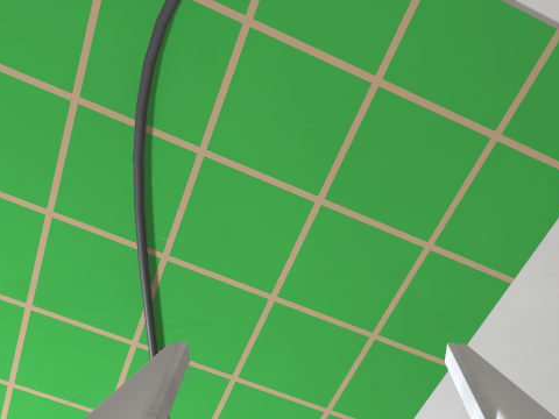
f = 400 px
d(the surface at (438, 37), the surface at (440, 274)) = 4 in
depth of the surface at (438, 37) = 6 in
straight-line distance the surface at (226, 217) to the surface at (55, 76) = 3 in
